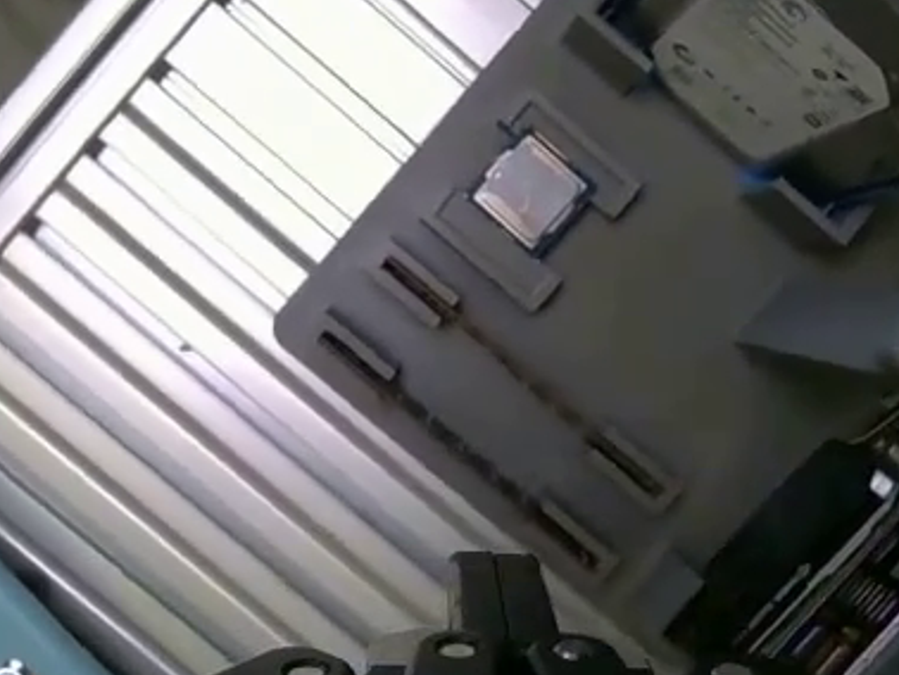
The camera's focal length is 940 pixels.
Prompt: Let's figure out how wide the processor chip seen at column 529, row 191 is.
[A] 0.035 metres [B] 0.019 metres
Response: [A]

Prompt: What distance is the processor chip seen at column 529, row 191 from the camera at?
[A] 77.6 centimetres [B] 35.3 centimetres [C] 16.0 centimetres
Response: [B]

